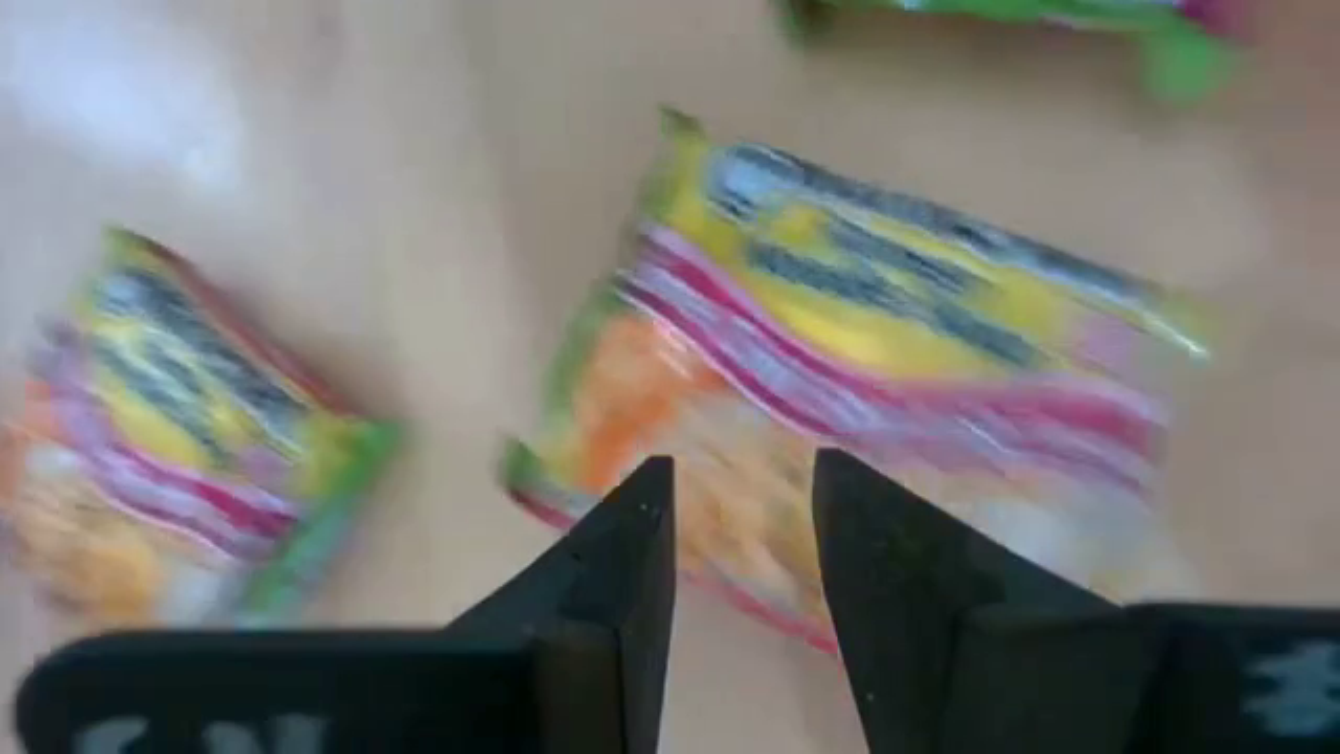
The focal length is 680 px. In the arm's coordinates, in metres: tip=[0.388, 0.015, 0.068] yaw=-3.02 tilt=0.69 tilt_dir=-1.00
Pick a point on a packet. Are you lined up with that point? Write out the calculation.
Packet: at (193, 461)
Spot straight below the gripper: (783, 506)
Error right in the picture ~ -0.169 m
Error up in the picture ~ 0.016 m
Picture right, in the arm's axes = (cos(yaw), sin(yaw)) = (cos(-3.02), sin(-3.02)) = (-0.993, -0.121)
Picture up, in the arm's axes = (-sin(yaw), cos(yaw)) = (0.121, -0.993)
Move = error right * picture right + error up * picture up = -0.169 * (-0.993, -0.121) + 0.016 * (0.121, -0.993) = (0.170, 0.005) m
Target = tip + move = (0.388, 0.015) + (0.170, 0.005) = (0.558, 0.020) m
Distance to move = sqrt(0.170**2 + 0.005**2) = 0.170 m
Lined up (within 0.02 m)? 0.170 >= 0.02, so no
